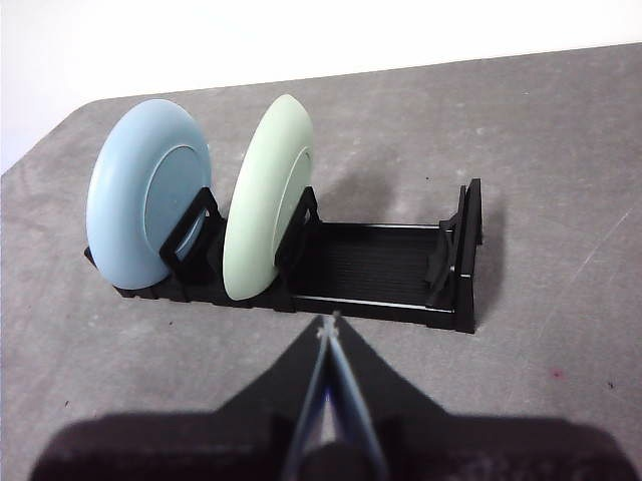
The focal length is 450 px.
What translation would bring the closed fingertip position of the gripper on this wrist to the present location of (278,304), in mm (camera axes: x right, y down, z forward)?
(-52, 41, 327)

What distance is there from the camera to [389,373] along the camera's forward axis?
0.095m

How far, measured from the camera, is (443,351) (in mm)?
394

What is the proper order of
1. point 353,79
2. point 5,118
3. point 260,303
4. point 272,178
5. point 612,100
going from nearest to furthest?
point 272,178, point 260,303, point 612,100, point 353,79, point 5,118

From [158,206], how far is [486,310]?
0.326m

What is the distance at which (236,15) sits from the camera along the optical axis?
0.778 m

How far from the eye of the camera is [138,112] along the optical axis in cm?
41.1

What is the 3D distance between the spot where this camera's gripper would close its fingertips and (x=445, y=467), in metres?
0.082

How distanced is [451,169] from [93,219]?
395mm

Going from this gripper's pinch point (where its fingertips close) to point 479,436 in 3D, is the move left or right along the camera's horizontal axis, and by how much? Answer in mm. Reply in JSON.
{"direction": "right", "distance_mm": 18}

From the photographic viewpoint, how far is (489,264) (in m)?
0.445

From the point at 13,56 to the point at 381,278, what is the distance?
975 mm

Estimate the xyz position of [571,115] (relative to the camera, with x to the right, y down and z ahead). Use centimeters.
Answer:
(30.2, -15.5, 56.8)

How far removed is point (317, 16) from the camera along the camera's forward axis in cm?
74.3

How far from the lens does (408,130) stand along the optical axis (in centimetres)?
63.2

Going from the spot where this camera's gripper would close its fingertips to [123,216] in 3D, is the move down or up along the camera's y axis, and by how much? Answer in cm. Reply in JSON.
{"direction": "up", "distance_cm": 4.6}

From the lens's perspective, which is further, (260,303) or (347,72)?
(347,72)

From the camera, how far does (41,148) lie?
0.888 meters

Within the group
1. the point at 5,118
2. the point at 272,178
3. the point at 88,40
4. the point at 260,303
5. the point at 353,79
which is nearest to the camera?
the point at 272,178

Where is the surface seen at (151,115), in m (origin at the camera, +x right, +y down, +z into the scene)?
(-0.163, -0.114, 0.419)

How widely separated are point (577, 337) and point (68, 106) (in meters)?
1.096

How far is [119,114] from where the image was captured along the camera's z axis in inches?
35.90

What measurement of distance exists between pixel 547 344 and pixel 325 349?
328mm

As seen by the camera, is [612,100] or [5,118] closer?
[612,100]

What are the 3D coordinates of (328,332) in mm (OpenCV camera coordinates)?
(0, 24, 115)

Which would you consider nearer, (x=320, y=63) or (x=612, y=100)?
(x=612, y=100)

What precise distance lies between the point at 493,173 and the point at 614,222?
0.452ft
